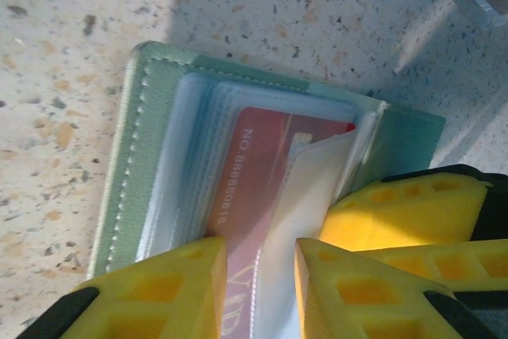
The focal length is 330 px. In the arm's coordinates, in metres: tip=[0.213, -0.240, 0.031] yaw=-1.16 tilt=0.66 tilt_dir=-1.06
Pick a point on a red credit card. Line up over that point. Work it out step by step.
Red credit card: pixel (266, 133)
Where the gripper would land: (244, 240)
Error right in the picture ≈ 0.007 m
Error up in the picture ≈ 0.033 m
Picture right, in the arm's axes = (cos(yaw), sin(yaw)) = (cos(-1.16), sin(-1.16)) = (0.399, -0.917)
Picture up, in the arm's axes = (-sin(yaw), cos(yaw)) = (0.917, 0.399)
Move = error right × picture right + error up × picture up = 0.007 × (0.399, -0.917) + 0.033 × (0.917, 0.399) = (0.033, 0.007) m
New position = tip + move = (0.213, -0.240) + (0.033, 0.007) = (0.246, -0.233) m
Distance to move = √(0.033² + 0.007²) = 0.034 m
Lined up before the move (within 0.02 m)? 0.034 ≥ 0.02, so no
